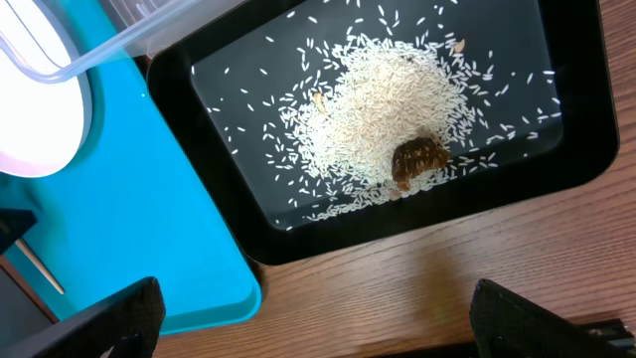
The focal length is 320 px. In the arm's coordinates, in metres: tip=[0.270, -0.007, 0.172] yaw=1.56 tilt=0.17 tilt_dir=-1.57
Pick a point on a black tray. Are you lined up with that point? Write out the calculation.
Black tray: pixel (574, 157)
Spot straight below the gripper: (355, 130)
Gap right in the image ≈ 0.149 m
Gap up in the image ≈ -0.005 m
Image right, in the arm's axes = (cos(yaw), sin(yaw)) = (cos(1.56), sin(1.56)) = (0.011, 1.000)
Image up, in the arm's axes = (-sin(yaw), cos(yaw)) = (-1.000, 0.011)
Move = gap right × image right + gap up × image up = 0.149 × (0.011, 1.000) + (-0.005) × (-1.000, 0.011) = (0.007, 0.149) m
Target = tip + move = (0.270, -0.007) + (0.007, 0.149) = (0.277, 0.142) m
Distance to move = √(0.007² + 0.149²) = 0.149 m
Lined up (within 0.02 m)? 0.149 ≥ 0.02, so no
